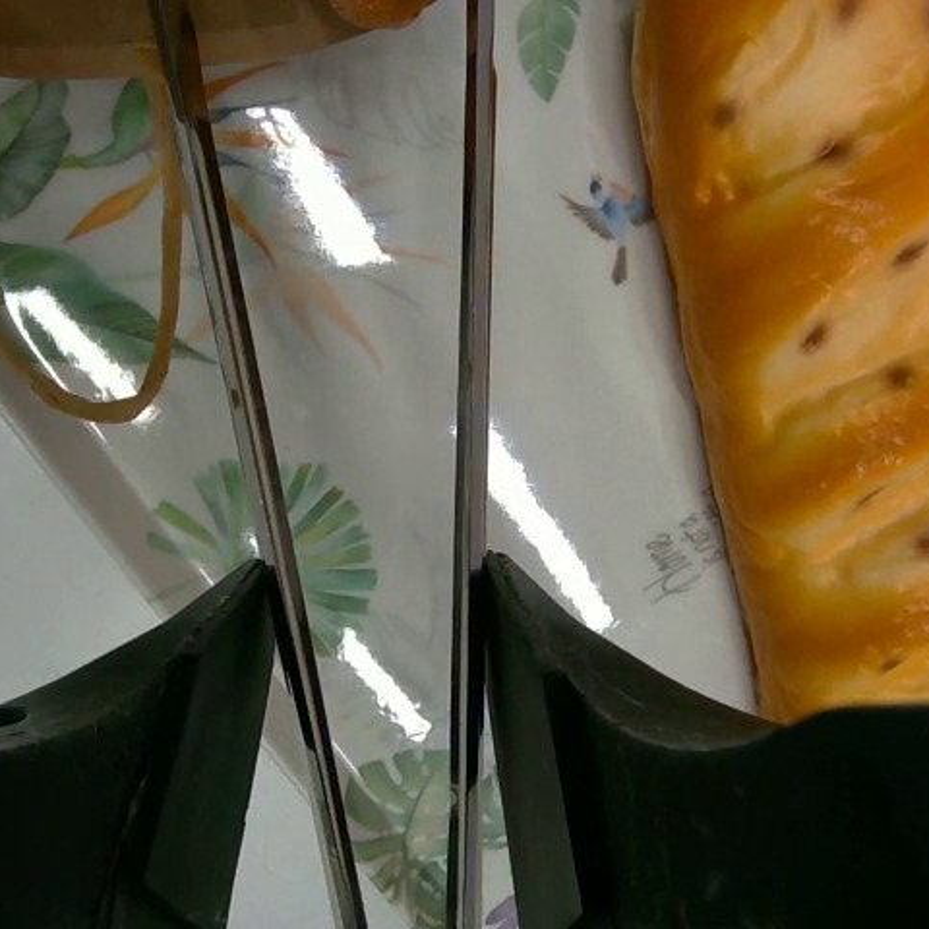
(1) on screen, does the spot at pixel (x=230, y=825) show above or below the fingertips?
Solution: below
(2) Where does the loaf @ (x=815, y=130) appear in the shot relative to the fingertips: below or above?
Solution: above
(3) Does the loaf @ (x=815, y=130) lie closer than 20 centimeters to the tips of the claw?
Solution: yes
